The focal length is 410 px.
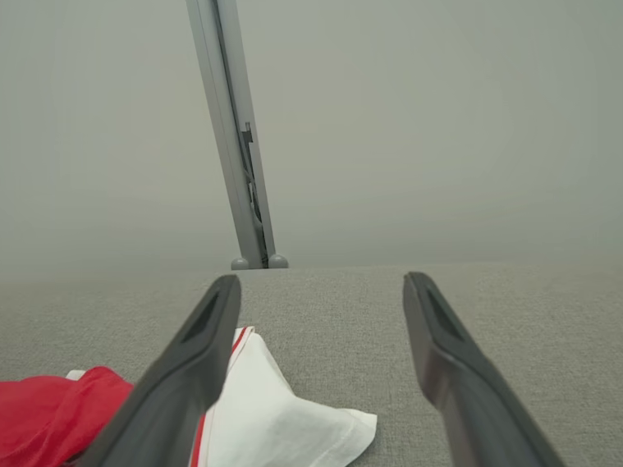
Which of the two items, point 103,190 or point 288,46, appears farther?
point 103,190

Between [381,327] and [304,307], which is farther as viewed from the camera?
[304,307]

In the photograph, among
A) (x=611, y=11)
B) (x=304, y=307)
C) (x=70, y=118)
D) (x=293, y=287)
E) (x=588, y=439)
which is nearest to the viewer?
(x=588, y=439)

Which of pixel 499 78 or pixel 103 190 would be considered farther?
pixel 103 190

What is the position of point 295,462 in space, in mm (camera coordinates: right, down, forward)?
(-9, 132, 226)

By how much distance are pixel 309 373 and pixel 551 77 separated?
0.585 metres

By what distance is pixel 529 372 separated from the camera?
0.997 ft

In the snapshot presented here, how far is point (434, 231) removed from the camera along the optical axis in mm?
748

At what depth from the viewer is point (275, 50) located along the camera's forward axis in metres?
0.658

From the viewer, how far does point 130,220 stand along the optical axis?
2.675ft

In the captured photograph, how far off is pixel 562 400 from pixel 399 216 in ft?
1.612

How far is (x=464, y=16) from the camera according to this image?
1.964 ft

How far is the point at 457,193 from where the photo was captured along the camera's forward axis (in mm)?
711

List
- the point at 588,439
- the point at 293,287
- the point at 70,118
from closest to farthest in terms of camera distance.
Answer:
the point at 588,439, the point at 293,287, the point at 70,118

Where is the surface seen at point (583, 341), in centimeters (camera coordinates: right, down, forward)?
(23.0, 9.1, 33.3)

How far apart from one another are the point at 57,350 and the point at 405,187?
1.855ft

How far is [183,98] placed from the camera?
2.301 ft

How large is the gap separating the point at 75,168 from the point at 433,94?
66.4cm

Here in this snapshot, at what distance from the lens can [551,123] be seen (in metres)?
0.641

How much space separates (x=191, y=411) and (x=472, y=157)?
0.694 m

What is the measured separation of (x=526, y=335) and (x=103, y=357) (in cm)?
37.5

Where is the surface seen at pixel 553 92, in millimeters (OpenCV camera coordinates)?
(372, -217, 622)

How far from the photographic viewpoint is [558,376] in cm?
29.7
